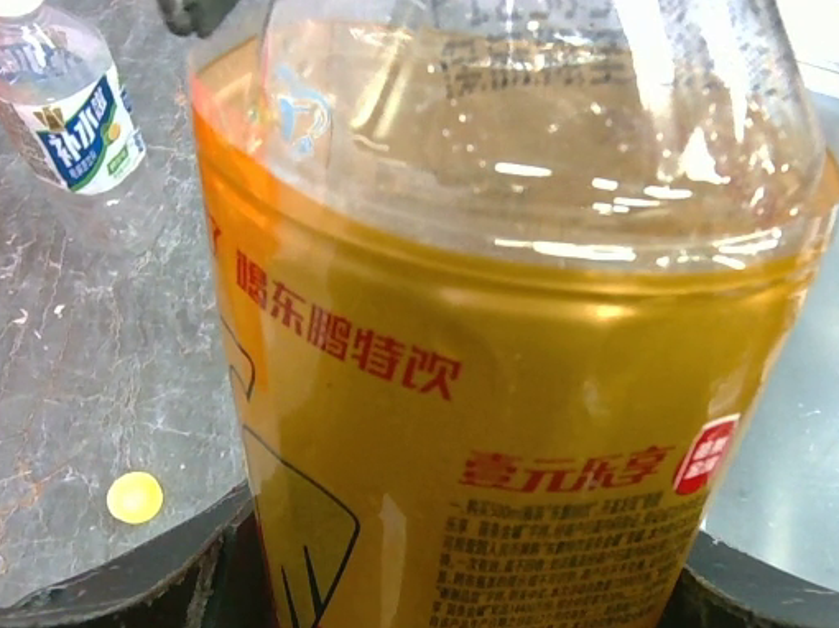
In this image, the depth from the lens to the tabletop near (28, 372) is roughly 43.3 cm.
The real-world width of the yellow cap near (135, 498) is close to 3.5 cm.
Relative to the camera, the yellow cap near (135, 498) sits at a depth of 40.0 cm.
